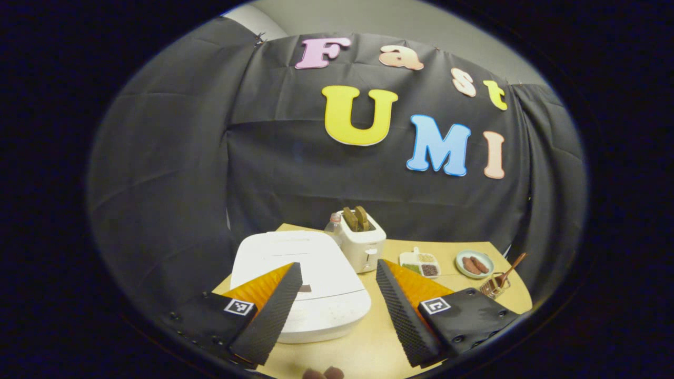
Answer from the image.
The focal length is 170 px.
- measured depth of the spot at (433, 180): 74.4 cm
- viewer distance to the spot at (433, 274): 48.6 cm
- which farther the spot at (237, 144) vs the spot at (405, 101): the spot at (237, 144)
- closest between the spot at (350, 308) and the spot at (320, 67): the spot at (350, 308)
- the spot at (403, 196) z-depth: 78.6 cm
